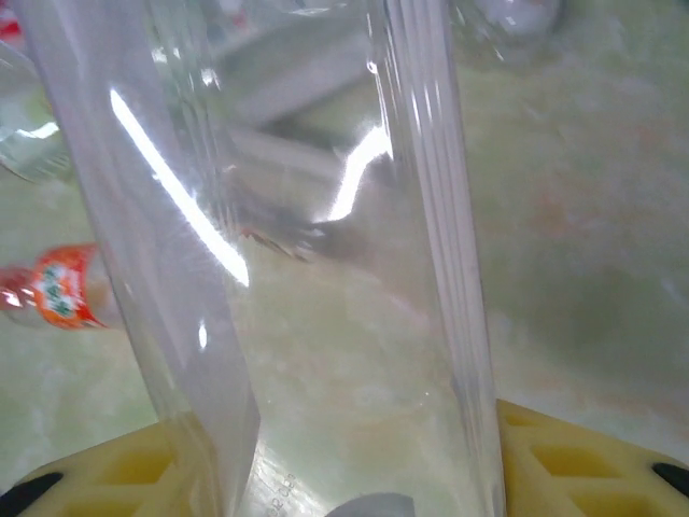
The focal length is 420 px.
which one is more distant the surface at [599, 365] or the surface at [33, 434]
The surface at [33, 434]
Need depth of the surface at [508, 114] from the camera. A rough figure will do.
27 centimetres
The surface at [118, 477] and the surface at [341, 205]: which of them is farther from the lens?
The surface at [341, 205]
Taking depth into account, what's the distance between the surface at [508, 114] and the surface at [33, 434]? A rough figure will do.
39 centimetres
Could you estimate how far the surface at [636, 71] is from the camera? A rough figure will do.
25 centimetres
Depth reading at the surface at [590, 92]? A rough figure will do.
26 centimetres
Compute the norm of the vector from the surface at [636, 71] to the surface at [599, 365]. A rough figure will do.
18 centimetres
